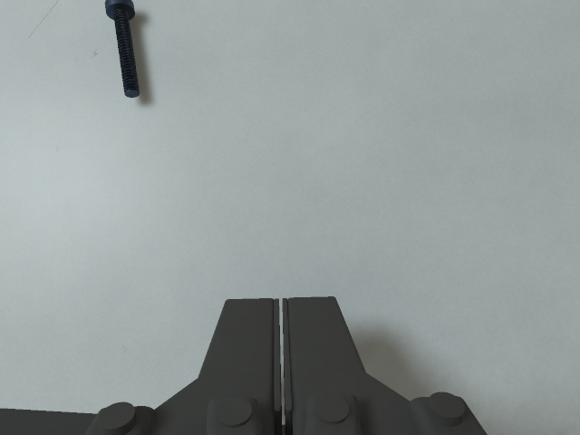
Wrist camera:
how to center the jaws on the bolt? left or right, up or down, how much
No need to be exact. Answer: Left 41 millimeters, up 60 millimeters.
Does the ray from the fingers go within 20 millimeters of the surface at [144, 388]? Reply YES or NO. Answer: NO.
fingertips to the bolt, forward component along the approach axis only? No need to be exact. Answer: Roughly 52 millimeters.
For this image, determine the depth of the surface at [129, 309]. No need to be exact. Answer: Roughly 112 millimeters.
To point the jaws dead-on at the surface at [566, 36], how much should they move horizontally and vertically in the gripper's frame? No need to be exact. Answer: Right 76 millimeters, up 61 millimeters.
